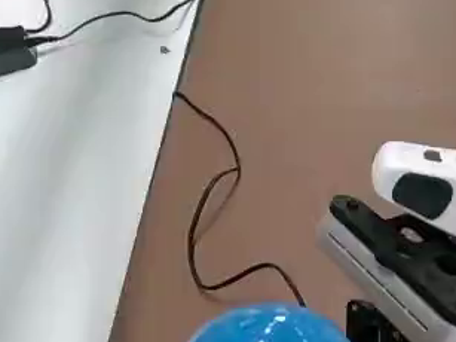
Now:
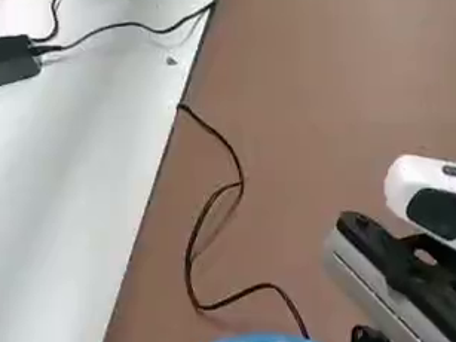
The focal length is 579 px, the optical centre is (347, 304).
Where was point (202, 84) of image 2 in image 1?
[196, 71]
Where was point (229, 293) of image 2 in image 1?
[231, 274]
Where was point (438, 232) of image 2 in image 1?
[421, 212]
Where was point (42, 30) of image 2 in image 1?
[36, 21]
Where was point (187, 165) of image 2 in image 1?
[185, 152]
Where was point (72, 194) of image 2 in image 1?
[75, 182]
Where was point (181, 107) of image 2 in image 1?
[177, 95]
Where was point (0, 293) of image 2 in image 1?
[12, 280]
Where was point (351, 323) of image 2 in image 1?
[346, 298]
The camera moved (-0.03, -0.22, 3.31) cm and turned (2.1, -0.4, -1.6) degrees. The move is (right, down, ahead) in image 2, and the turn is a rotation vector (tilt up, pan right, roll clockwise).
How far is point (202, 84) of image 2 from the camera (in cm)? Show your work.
Match in image 1: (196, 71)
Lens distortion: small
Corrected for the turn = (196, 71) rotated by (-2.1, 0.4, 1.6) degrees = (209, 92)
Disparity in y = 92 - 84 = 8 px, too small to triangulate
Depth by eye: about 72.2 cm
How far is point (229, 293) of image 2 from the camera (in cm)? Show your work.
Match in image 1: (231, 274)
Lens distortion: small
Corrected for the turn = (231, 274) rotated by (-2.1, 0.4, 1.6) degrees = (236, 292)
Disparity in x = 236 - 229 = 7 px, too small to triangulate
Depth by eye: about 54.9 cm
